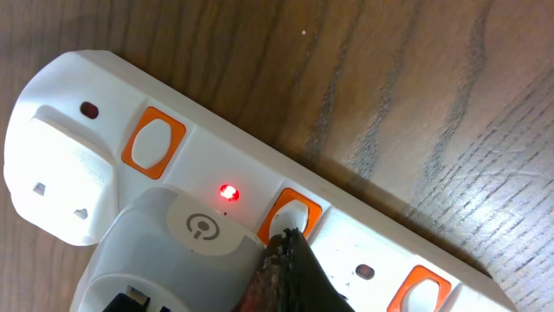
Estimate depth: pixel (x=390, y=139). 105 mm
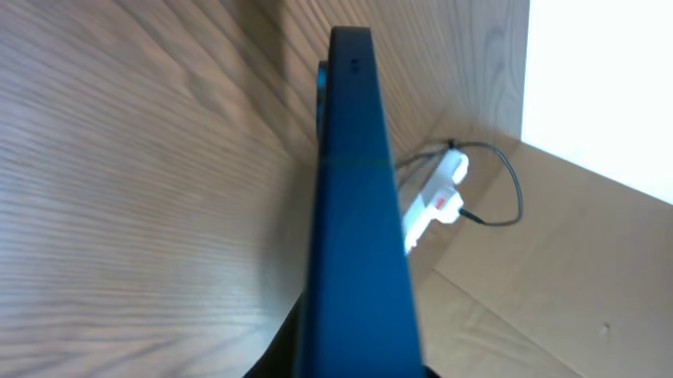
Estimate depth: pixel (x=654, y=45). 428 mm
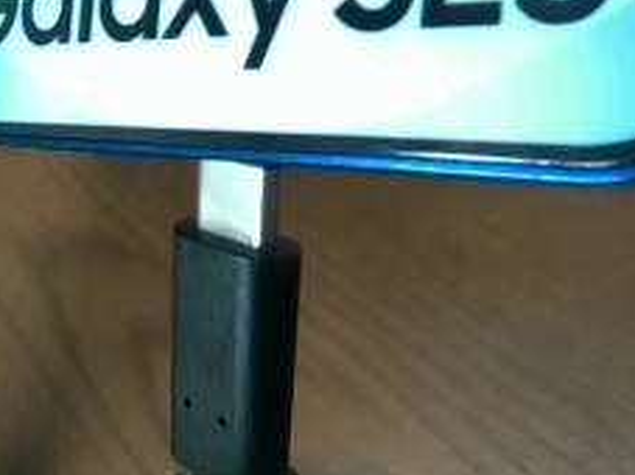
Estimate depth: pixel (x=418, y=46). 67 mm
